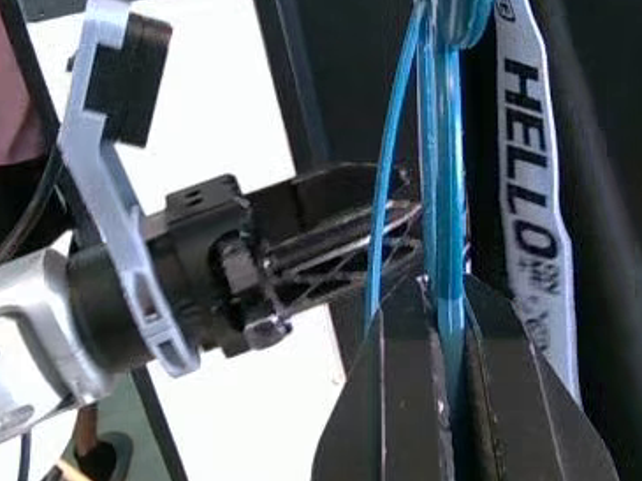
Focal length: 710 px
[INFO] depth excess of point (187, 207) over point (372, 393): 7.1 inches
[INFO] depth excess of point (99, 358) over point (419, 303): 6.8 inches
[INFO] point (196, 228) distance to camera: 9.8 inches
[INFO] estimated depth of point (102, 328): 10.1 inches
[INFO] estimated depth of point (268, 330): 9.9 inches
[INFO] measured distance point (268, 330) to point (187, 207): 2.1 inches
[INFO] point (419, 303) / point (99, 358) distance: 7.8 inches
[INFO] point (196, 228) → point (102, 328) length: 1.9 inches
